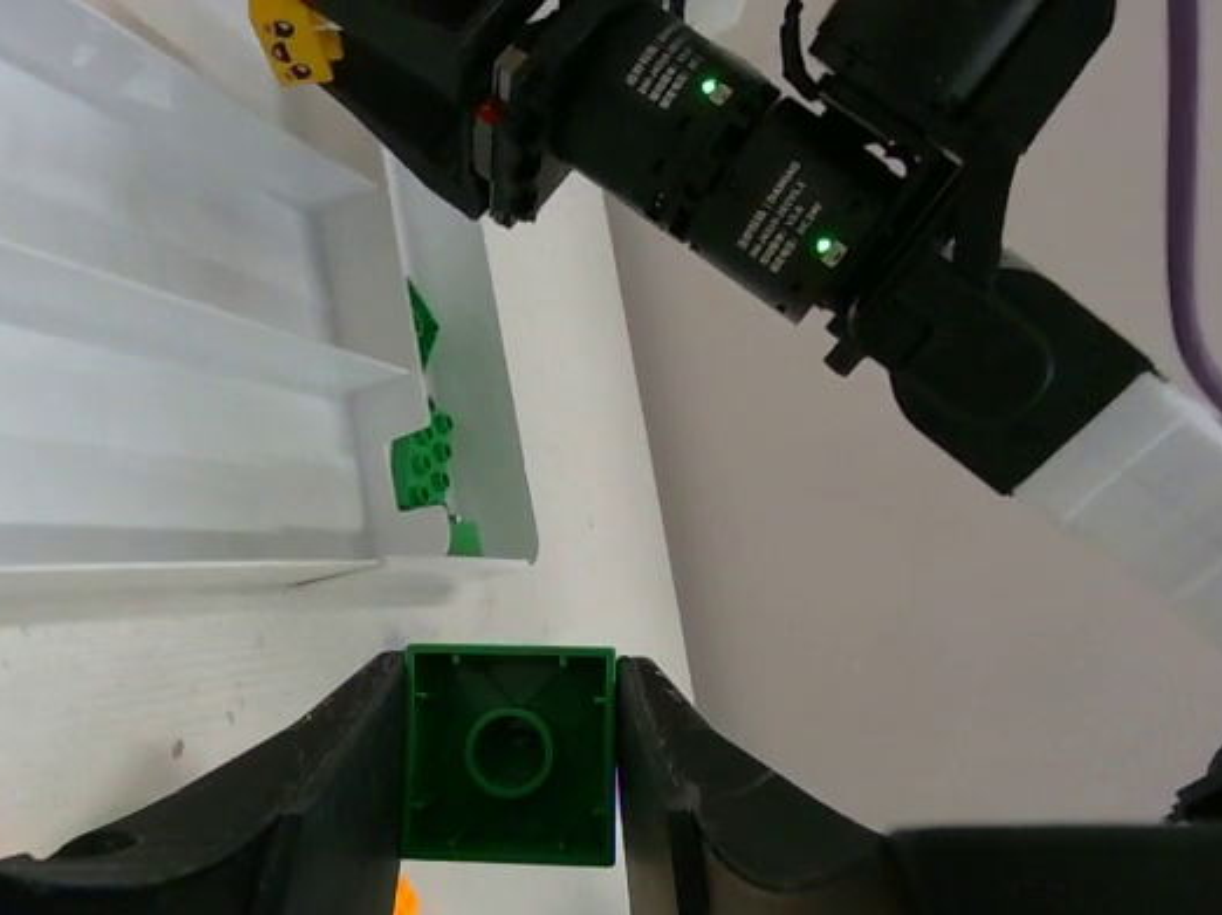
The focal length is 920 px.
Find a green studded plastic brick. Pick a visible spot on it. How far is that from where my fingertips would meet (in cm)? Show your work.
Where the fingertips would meet: at (528, 674), depth ≈ 14.9 cm
Green studded plastic brick: at (509, 778), depth ≈ 14.1 cm
Forward = object depth − fingertip depth = 14.1 − 14.9 = -0.8 cm
Right of the fingertips ≈ -0.3 cm
Down from the fingertips ≈ 1.5 cm
Straight-line distance = √(forward² + right² + down²) = √((-0.8)² + (-0.3)² + 1.5²) = 1.7 cm
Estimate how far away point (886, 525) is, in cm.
77.1
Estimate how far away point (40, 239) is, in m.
0.261
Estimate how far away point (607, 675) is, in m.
0.141
